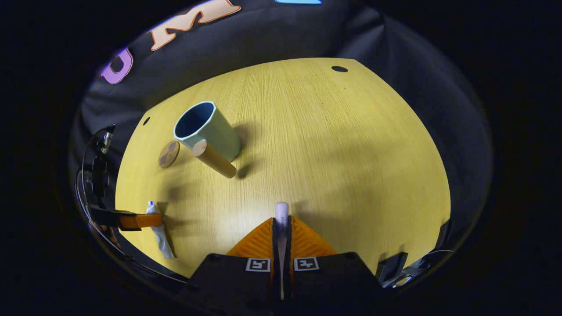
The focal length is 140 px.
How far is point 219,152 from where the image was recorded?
7.92 inches

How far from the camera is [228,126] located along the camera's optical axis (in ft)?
0.667

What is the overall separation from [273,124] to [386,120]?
0.237 m

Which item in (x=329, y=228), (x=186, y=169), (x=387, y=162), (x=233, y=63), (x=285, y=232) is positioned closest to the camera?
(x=285, y=232)

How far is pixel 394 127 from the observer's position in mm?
214

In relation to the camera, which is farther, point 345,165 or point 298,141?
point 298,141

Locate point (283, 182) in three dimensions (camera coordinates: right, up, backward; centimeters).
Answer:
(0.4, -3.4, -20.5)

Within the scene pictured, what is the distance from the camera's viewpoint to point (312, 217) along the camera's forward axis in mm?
176

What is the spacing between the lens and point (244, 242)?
0.086 metres

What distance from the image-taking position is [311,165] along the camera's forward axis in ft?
0.689

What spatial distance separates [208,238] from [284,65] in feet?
1.862

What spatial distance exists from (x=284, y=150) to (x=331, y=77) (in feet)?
0.945

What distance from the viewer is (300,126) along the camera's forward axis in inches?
9.61

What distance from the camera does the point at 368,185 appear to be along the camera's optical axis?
0.594ft

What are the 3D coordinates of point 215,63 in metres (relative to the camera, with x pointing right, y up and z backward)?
(-0.254, 0.432, -0.367)

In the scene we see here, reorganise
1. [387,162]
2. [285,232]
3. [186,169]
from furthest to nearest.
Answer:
[186,169] → [387,162] → [285,232]

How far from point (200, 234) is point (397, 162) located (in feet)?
1.219

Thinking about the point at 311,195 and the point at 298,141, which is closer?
the point at 311,195

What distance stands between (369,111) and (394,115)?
0.224ft

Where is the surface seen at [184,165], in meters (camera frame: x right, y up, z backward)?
(-0.210, -0.009, -0.252)

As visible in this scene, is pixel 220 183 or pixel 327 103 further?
pixel 327 103

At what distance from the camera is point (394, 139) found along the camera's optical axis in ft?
0.667

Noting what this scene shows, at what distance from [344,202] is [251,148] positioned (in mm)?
180
